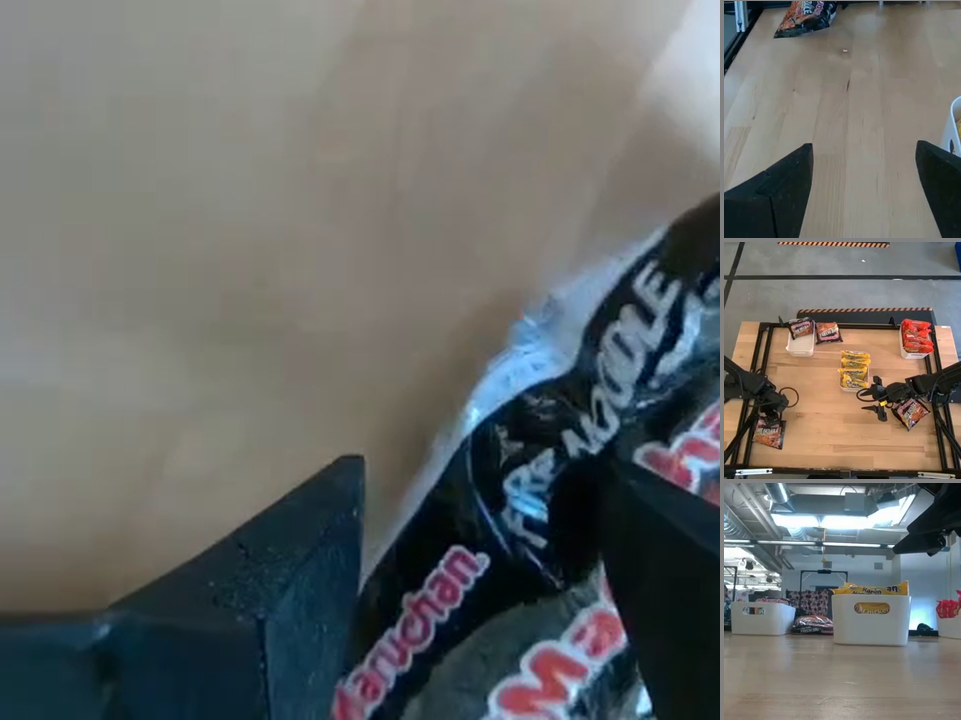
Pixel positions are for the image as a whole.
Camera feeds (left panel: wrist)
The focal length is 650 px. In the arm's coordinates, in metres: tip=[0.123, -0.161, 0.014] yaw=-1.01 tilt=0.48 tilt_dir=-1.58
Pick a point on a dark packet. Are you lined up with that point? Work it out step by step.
Dark packet: pixel (692, 381)
Going straight down, the gripper lands at: (478, 479)
Error right in the picture ≈ 0.027 m
Error up in the picture ≈ 0.022 m
Picture right, in the arm's axes = (cos(yaw), sin(yaw)) = (cos(-1.01), sin(-1.01)) = (0.532, -0.847)
Picture up, in the arm's axes = (-sin(yaw), cos(yaw)) = (0.847, 0.532)
Move = error right × picture right + error up × picture up = 0.027 × (0.532, -0.847) + 0.022 × (0.847, 0.532) = (0.033, -0.011) m
Goal = tip + move = (0.123, -0.161) + (0.033, -0.011) = (0.156, -0.172) m
Distance to move = √(0.033² + (-0.011)²) = 0.035 m
Lined up (within 0.02 m)? 0.035 ≥ 0.02, so no
